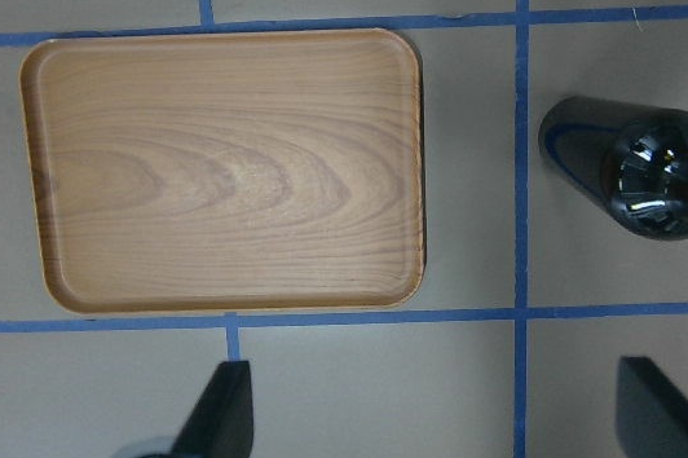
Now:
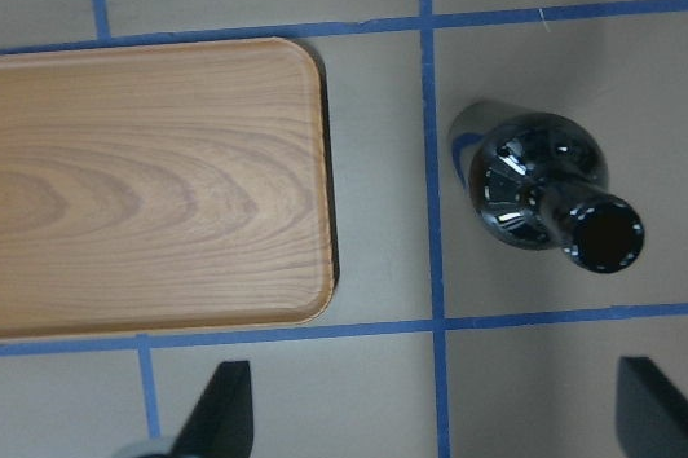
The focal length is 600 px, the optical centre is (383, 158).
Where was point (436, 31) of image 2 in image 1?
[531, 27]
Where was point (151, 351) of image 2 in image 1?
[240, 330]
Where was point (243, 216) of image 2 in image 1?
[336, 201]
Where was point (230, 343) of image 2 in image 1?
[318, 324]
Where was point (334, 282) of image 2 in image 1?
[423, 268]
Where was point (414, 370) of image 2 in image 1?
[494, 357]
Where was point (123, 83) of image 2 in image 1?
[225, 68]
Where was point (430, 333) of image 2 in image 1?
[511, 321]
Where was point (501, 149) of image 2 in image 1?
[634, 145]
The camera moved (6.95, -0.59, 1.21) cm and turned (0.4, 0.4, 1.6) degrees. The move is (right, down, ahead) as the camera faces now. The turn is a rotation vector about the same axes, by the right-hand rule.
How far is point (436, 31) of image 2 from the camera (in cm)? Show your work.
Same point in image 1: (531, 27)
Lens distortion: small
With the camera's turn undone = (531, 27) rotated by (-0.4, -0.4, -1.6) degrees = (523, 28)
Parallax in x = 523 - 436 = 87 px
Pixels from centre = 523 - 383 = 140 px
Depth = (focal length · move right - pixels from centre · move ahead) / parallax = (600 · 6.95 - 140 · 1.21) / 87 = (4170 - 169.4) / 87 = 4000.6 / 87 = 46.0 cm
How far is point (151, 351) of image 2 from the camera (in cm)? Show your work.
Same point in image 1: (240, 330)
Lens distortion: small
With the camera's turn undone = (240, 330) rotated by (-0.4, -0.4, -1.6) degrees = (240, 339)
Parallax in x = 240 - 151 = 89 px
Pixels from centre = 240 - 383 = -143 px
Depth = (focal length · move right - pixels from centre · move ahead) / parallax = (600 · 6.95 - (-143) · 1.21) / 89 = (4170 - (-173.03)) / 89 = 4343.03 / 89 = 48.8 cm
